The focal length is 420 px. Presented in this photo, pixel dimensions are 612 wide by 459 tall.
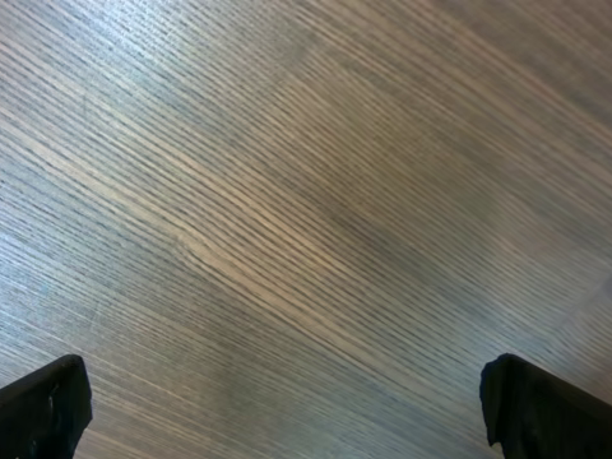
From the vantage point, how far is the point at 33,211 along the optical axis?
160 millimetres

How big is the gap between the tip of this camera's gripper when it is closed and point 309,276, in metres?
0.081

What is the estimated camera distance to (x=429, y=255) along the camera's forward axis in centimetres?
17.7

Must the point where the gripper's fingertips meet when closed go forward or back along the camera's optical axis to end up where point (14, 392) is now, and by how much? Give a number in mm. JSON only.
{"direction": "back", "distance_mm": 24}

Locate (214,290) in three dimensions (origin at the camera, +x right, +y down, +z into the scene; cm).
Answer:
(-3.8, 2.5, 17.3)

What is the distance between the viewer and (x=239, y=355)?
0.181 m

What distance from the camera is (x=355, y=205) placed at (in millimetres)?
170

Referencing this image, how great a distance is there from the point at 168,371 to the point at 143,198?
77 millimetres

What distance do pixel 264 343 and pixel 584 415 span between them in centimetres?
13.1

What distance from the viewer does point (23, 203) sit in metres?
0.159

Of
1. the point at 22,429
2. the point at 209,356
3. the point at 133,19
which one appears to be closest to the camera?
the point at 22,429

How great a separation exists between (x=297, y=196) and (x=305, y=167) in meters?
0.012

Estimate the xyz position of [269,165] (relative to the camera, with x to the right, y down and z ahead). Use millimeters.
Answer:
(-14, -25, 163)

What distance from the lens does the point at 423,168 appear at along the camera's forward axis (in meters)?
0.169

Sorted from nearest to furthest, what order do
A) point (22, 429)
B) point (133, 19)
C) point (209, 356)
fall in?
point (22, 429) < point (133, 19) < point (209, 356)

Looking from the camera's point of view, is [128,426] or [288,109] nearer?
[288,109]

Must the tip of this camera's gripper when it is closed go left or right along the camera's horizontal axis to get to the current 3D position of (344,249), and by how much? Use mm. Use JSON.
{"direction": "right", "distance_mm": 20}

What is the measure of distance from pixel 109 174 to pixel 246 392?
11.1 centimetres

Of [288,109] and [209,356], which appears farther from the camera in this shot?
[209,356]

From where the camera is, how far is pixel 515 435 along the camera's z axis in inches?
3.40

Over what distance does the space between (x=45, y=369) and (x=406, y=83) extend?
14.7 cm

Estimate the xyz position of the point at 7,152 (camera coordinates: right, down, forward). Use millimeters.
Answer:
(-115, -30, 154)

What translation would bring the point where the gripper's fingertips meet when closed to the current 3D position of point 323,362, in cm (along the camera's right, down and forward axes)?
(1.1, 2.5, 9.0)

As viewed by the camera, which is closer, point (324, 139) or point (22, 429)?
point (22, 429)

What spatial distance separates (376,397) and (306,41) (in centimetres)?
15.5

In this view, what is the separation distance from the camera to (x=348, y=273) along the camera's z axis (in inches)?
6.94

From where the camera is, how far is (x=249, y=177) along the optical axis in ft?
0.538
